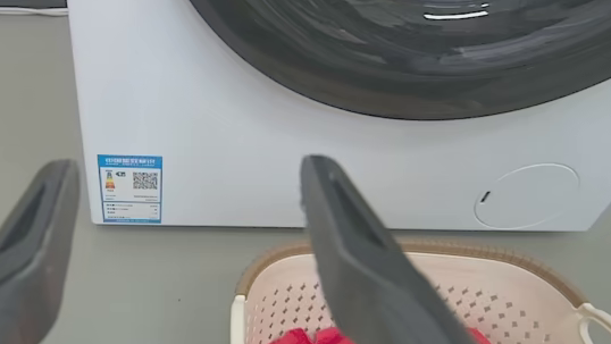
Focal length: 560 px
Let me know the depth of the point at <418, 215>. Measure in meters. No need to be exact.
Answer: 0.68 m.
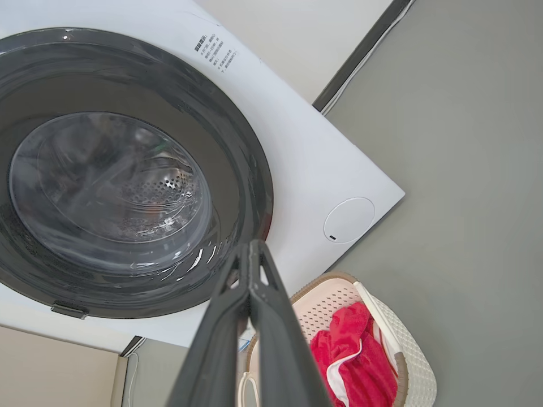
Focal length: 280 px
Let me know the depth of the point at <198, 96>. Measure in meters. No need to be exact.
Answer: 0.34 m.
